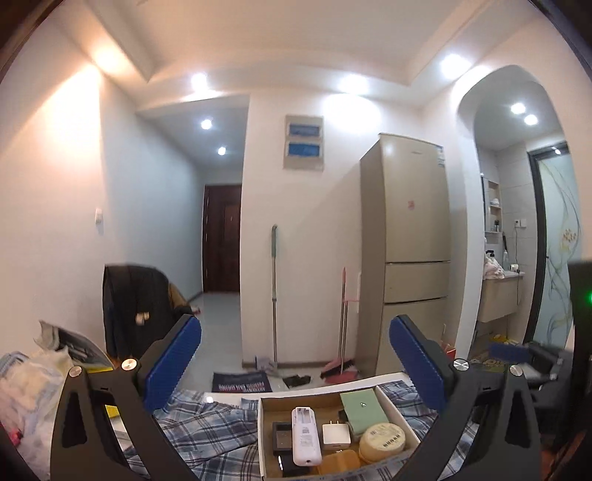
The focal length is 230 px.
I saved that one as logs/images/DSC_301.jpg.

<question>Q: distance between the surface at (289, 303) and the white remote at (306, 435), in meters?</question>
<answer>Close to 1.45 metres.</answer>
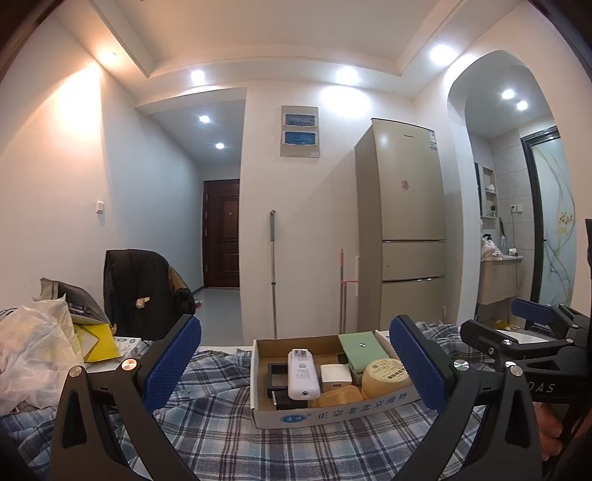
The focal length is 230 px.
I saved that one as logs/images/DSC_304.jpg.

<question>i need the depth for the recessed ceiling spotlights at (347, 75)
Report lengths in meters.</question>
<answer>Approximately 1.59 metres.</answer>
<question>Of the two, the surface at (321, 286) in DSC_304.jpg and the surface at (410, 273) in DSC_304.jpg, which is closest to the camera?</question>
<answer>The closer one is the surface at (410, 273) in DSC_304.jpg.</answer>
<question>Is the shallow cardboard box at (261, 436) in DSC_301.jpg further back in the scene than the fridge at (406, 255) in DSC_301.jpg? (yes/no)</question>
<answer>No</answer>
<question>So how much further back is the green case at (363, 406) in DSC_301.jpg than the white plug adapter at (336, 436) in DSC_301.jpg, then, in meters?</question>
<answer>Just about 0.05 metres.</answer>
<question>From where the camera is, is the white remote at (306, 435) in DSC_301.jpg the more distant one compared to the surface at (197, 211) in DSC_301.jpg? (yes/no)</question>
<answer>No</answer>
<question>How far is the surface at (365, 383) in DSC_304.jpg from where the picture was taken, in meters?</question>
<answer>Maybe 0.26 metres.</answer>
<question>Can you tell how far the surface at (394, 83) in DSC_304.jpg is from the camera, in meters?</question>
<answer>I'd say 1.59 metres.</answer>
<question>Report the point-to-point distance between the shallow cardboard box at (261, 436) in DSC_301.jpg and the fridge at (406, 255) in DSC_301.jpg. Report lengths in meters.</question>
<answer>approx 1.26 metres</answer>
